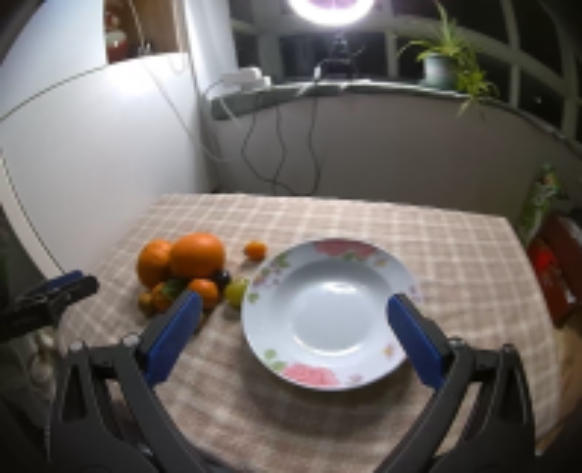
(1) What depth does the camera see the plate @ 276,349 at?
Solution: 0.182 m
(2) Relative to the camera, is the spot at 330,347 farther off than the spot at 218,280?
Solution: No
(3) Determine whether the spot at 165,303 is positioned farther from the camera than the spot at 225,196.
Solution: No
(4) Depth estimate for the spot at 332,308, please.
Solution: 0.228 m
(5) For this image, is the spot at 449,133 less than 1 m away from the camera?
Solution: Yes
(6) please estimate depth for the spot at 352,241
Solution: 0.268 m
